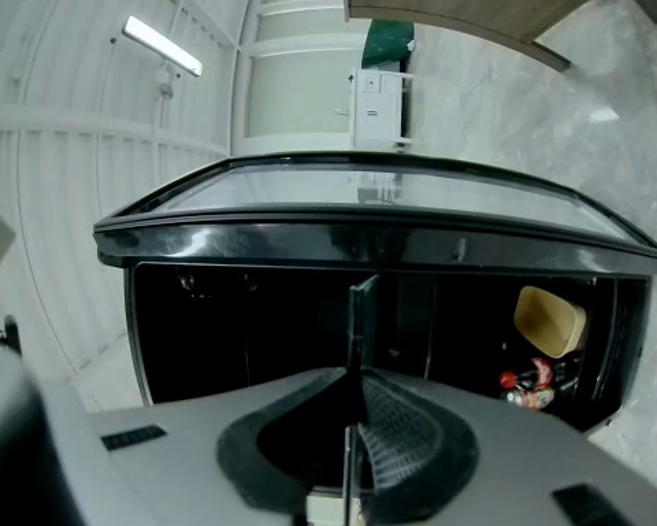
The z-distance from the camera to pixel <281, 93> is 268.1 cm.
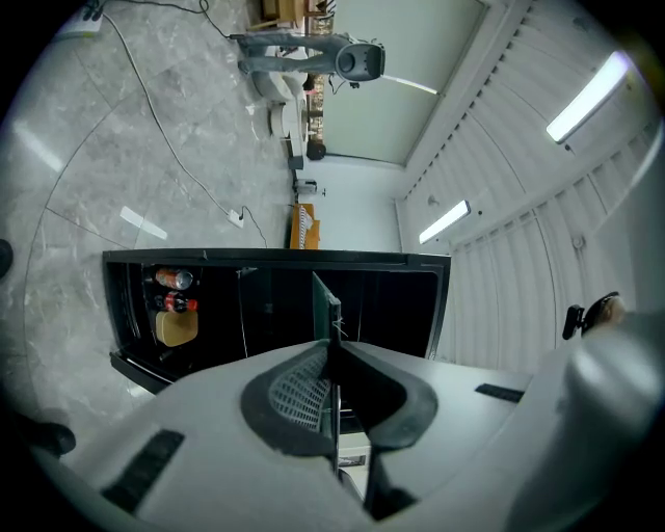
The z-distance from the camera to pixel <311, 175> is 323.1 cm.
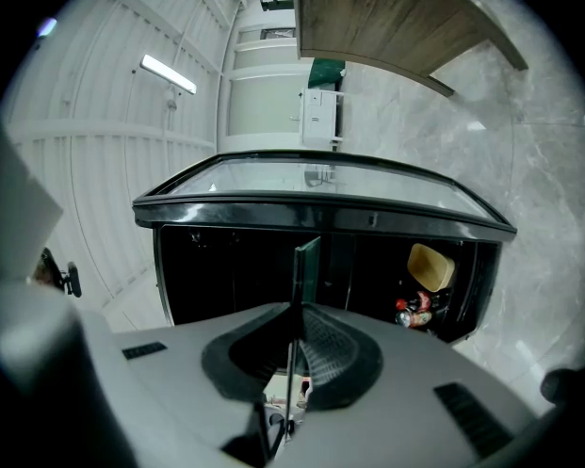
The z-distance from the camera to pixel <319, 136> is 226.5 cm.
